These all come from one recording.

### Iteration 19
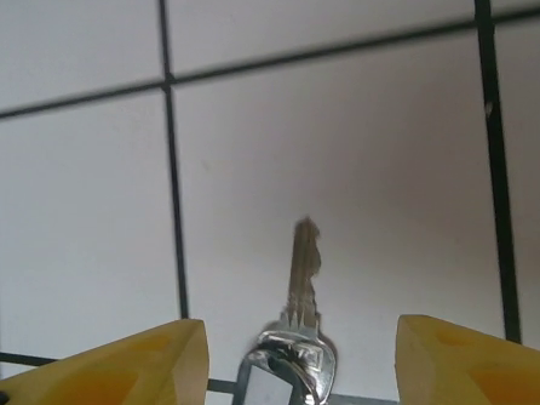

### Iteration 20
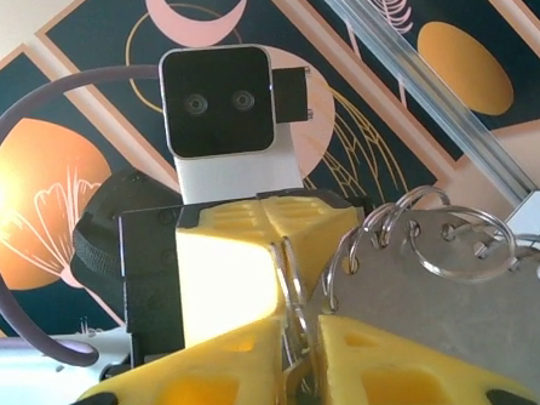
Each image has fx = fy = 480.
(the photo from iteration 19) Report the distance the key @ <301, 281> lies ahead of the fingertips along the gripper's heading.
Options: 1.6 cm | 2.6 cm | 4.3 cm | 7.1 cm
4.3 cm
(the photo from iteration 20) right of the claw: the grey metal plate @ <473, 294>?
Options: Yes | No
Yes
